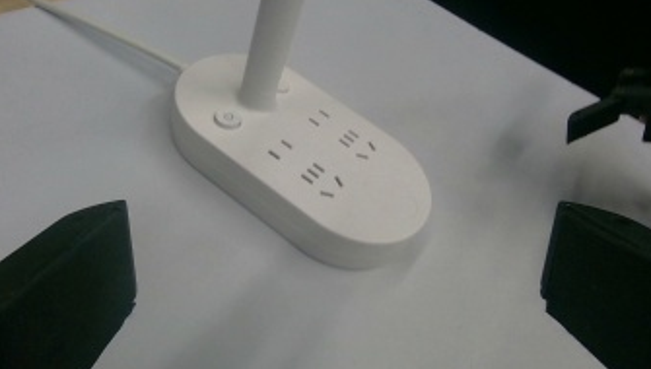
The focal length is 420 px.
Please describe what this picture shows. The picture shows a white, rounded power strip with several sockets, a button and an upright post, resting on a pale surface between the dark fingers of a gripper.
For this image, determine the depth of the point at <411, 298>. I need it in inches. Leave out the unit. 9.9
The round power button located at <226, 119> is how far from the camera (inches)? Leave out the unit. 9.7
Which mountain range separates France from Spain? The Pyrenees
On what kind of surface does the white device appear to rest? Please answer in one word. Table
Tell me: the point at <397, 354> or the point at <543, 331>, which is nearer the camera? point at <397, 354>
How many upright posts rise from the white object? There is one upright post.
